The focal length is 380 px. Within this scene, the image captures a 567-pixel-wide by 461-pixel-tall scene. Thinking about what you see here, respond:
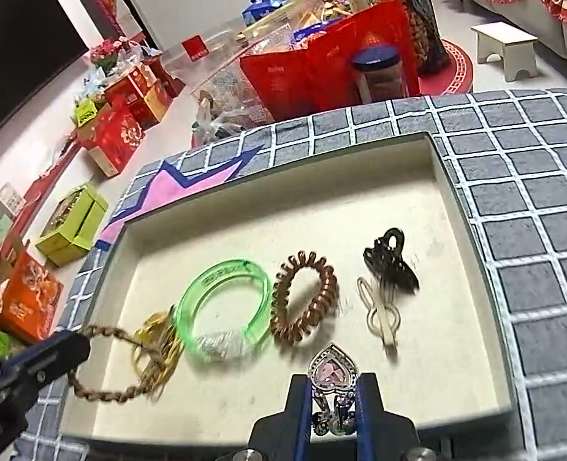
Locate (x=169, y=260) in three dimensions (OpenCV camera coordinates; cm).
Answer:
(-10.5, 2.5, 33.5)

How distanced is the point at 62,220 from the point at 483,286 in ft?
6.12

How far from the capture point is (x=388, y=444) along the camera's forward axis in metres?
0.07

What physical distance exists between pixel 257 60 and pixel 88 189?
56.59 inches

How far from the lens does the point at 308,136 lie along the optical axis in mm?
393

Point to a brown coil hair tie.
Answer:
(304, 308)

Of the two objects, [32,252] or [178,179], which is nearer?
[178,179]

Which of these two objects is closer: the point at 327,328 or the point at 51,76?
the point at 327,328

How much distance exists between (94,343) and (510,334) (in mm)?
306

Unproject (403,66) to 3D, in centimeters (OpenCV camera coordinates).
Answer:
(23.1, -34.4, 69.3)

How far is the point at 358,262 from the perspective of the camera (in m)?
0.25

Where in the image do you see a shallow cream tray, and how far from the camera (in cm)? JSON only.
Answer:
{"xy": [457, 217], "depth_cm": 21.8}

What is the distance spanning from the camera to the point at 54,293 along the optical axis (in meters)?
1.47

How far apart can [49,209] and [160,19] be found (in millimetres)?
3430

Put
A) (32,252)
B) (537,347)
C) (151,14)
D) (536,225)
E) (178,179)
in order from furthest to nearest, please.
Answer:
1. (151,14)
2. (32,252)
3. (178,179)
4. (536,225)
5. (537,347)

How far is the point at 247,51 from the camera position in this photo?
0.70m

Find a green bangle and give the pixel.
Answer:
[225,308]

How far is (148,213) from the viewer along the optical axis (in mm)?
344

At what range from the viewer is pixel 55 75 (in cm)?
212.5

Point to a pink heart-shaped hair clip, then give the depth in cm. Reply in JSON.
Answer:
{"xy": [333, 374], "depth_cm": 12.1}

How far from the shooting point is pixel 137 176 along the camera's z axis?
500 millimetres

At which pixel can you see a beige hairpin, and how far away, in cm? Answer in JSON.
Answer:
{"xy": [380, 320], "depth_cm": 20.6}

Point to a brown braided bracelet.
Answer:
(114,368)
